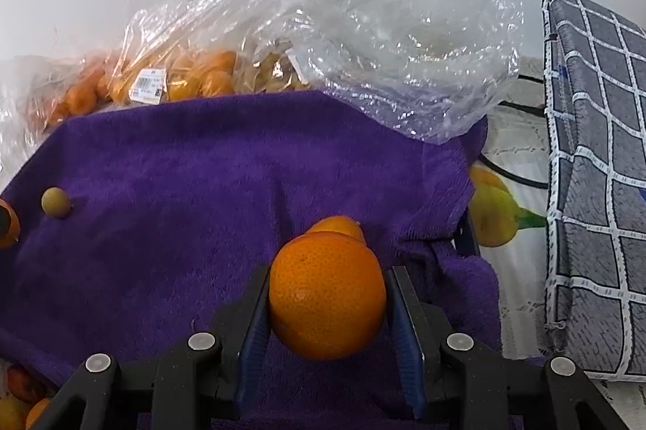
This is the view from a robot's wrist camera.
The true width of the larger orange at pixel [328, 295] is 3.4 cm.
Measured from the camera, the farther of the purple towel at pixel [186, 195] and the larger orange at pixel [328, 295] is the purple towel.
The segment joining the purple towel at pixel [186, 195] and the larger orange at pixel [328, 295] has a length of 15.5 cm.
